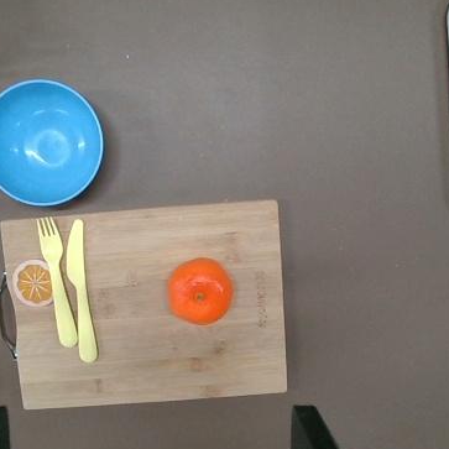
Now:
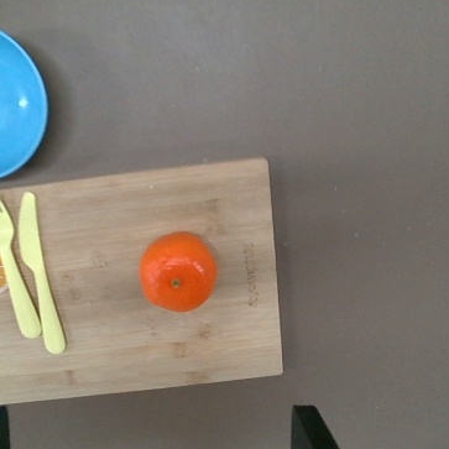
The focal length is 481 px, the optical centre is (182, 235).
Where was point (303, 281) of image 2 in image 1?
[306, 308]
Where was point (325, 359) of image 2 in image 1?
[325, 381]
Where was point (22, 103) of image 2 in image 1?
[81, 147]
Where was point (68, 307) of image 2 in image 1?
[102, 320]
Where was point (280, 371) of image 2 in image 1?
[284, 389]
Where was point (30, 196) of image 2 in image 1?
[79, 222]
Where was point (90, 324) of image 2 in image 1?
[120, 337]
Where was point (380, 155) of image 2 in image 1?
[371, 202]
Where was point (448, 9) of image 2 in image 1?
[422, 89]
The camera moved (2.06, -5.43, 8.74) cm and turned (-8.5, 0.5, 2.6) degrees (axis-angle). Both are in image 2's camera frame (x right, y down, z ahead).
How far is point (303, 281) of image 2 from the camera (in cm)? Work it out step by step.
Same point in image 1: (306, 308)
Lens distortion: small
Without the rotation = (306, 308) rotated by (8.5, -0.5, -2.6) degrees = (302, 231)
Shift in y = 231 - 281 = -50 px
Pixels from centre = 231 - 235 = -4 px
Depth = (focal length * move down - pixels from centre * move ahead) / shift = (481 * (-5.43) - (-4) * 8.74) / (-50) = (-2611.83 - (-34.96)) / (-50) = -2576.87 / (-50) = 51.5 cm
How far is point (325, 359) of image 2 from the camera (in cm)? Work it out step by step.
Same point in image 1: (325, 381)
Lens distortion: small
Without the rotation = (325, 381) rotated by (8.5, -0.5, -2.6) degrees = (321, 299)
Shift in y = 299 - 359 = -60 px
Pixels from centre = 299 - 235 = 64 px
Depth = (focal length * move down - pixels from centre * move ahead) / shift = (481 * (-5.43) - 64 * 8.74) / (-60) = (-2611.83 - 559.36) / (-60) = -3171.19 / (-60) = 52.9 cm
